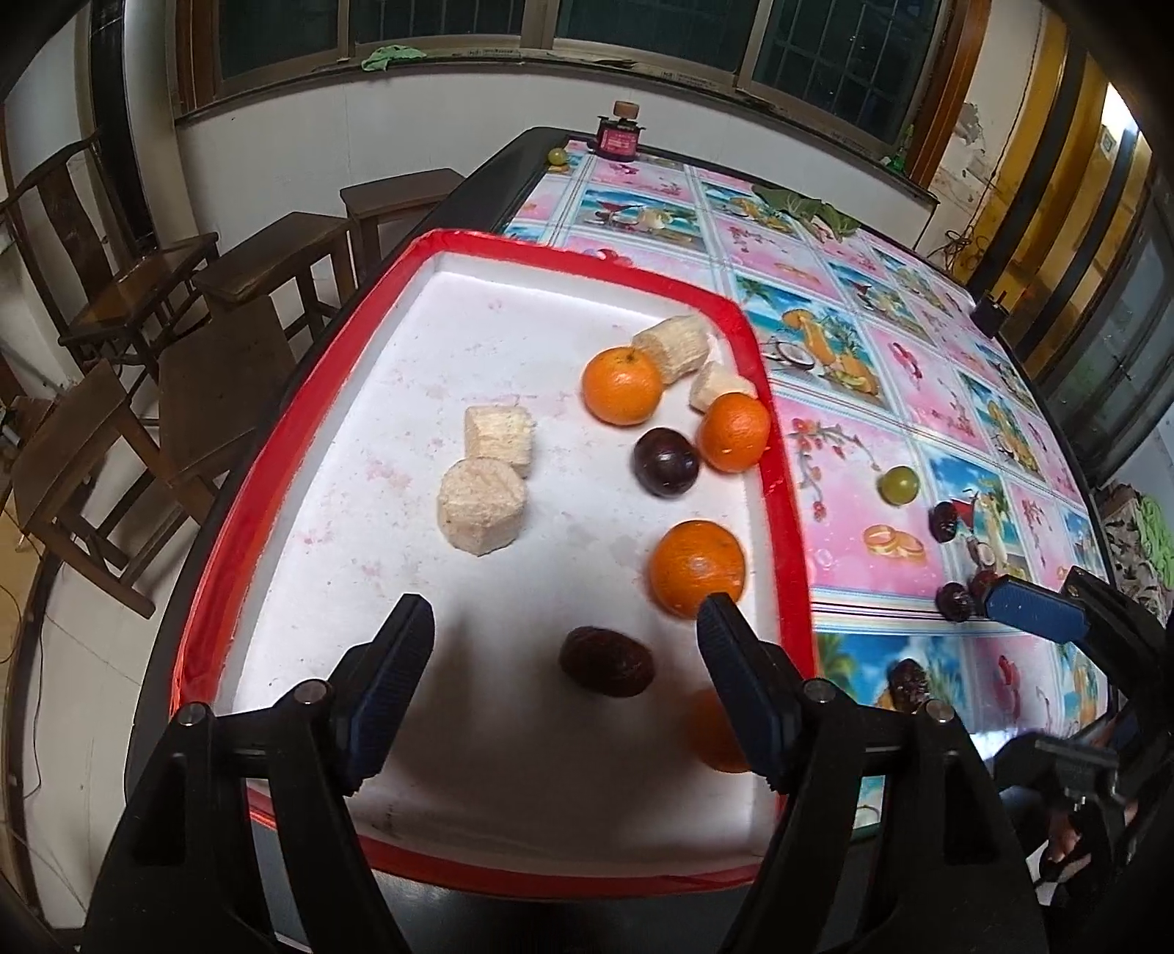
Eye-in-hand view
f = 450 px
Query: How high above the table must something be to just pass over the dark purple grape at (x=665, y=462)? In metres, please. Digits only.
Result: 0.030
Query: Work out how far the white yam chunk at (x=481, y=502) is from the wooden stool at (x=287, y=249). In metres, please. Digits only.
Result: 1.055
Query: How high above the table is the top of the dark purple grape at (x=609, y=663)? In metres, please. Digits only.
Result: 0.027
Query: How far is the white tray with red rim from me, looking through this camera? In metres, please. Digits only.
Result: 0.123
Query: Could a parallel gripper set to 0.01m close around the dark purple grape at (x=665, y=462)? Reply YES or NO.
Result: NO
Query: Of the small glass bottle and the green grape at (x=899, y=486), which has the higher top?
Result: small glass bottle
